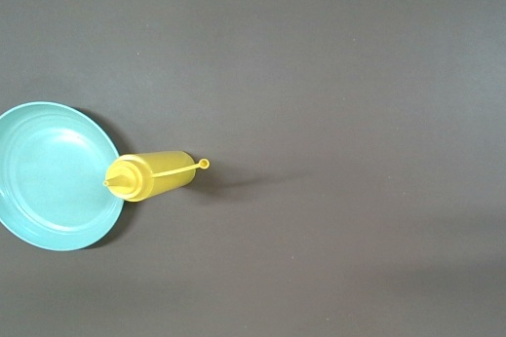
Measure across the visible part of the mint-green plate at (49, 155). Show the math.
Actual size ≈ 19.7 cm
Edge pixels: (54, 103), (54, 249)
Size in pixels = 249 - 103 = 146 px
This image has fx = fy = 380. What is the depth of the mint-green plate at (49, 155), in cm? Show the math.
Distance = focal length × actual size / size in pixels = 380 × 19.7 / 146 = 51.3 cm
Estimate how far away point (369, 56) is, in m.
0.474
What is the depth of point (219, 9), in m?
0.470
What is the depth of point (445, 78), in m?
0.475
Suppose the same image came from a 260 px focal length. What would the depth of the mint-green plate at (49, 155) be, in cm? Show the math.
Distance = focal length × actual size / size in pixels = 260 × 19.7 / 146 = 35.1 cm
